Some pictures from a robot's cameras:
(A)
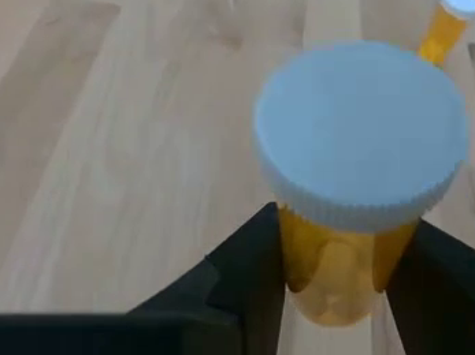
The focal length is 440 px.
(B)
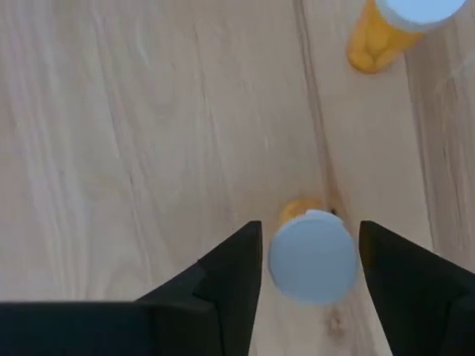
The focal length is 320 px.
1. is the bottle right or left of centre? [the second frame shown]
Right
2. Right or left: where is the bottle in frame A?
Right
